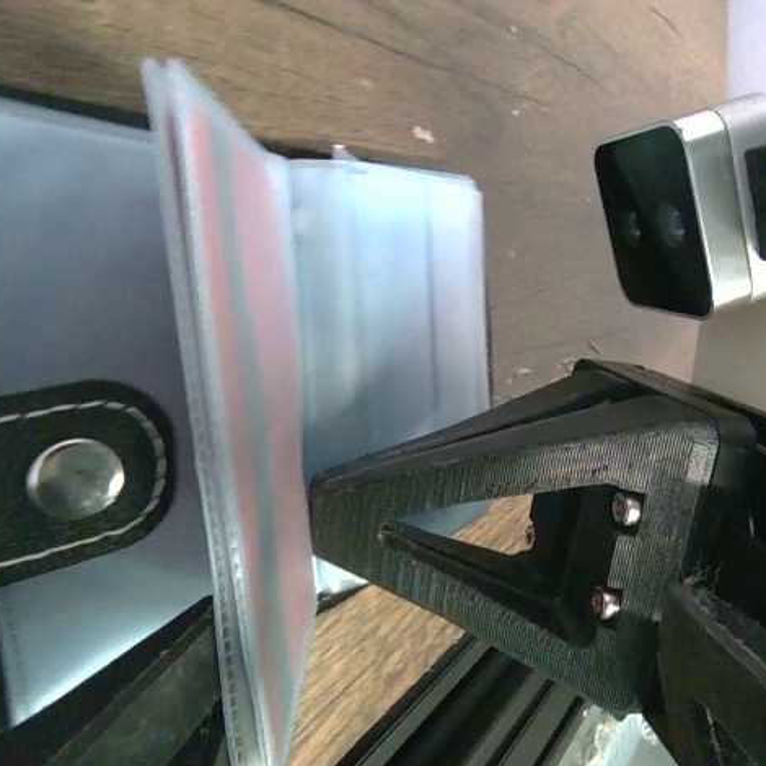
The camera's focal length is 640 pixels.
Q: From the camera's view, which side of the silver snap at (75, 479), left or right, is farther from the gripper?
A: Left.
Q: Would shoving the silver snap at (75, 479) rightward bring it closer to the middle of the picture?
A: Yes.
